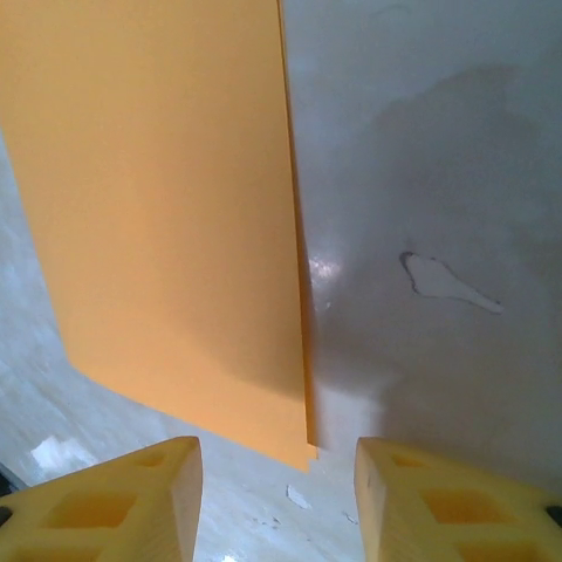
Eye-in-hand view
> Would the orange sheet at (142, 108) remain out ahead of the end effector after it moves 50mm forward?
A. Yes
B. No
B
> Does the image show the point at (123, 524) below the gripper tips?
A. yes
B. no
A
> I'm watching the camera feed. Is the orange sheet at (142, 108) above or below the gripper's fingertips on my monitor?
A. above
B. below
A
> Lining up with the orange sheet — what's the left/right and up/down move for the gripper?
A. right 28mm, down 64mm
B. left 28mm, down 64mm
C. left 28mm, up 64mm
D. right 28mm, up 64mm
C
